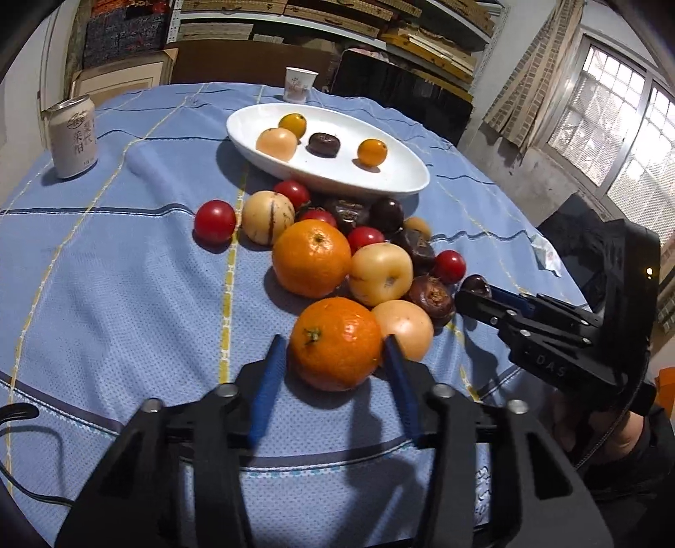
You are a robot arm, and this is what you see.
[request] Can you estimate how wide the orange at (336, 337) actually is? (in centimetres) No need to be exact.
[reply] I'd estimate 4 centimetres.
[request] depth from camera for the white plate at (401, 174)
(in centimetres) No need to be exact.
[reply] Maybe 32 centimetres.
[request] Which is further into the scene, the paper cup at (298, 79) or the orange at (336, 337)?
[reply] Farther: the paper cup
